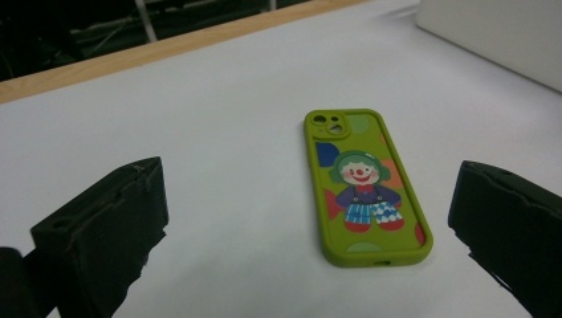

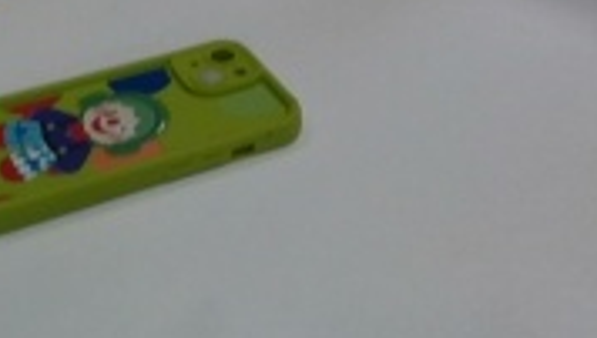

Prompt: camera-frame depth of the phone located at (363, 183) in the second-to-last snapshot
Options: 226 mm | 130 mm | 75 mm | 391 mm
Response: 226 mm

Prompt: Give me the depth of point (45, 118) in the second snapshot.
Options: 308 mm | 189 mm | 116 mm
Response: 308 mm

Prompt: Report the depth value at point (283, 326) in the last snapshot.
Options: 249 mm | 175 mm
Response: 249 mm

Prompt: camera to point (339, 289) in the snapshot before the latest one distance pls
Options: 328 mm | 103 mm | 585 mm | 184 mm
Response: 184 mm

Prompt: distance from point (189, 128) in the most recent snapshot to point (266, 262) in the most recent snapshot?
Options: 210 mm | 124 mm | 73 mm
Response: 73 mm

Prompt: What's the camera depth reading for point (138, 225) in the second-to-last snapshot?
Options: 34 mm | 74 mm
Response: 74 mm

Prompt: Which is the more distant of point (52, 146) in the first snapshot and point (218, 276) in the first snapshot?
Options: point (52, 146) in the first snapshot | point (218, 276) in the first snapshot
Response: point (52, 146) in the first snapshot

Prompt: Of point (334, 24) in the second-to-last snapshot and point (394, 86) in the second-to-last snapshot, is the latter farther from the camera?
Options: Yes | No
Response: No

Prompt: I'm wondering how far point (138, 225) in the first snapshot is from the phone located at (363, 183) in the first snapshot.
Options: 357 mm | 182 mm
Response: 182 mm

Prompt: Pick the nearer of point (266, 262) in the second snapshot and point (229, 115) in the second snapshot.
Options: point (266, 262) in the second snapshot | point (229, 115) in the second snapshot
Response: point (266, 262) in the second snapshot

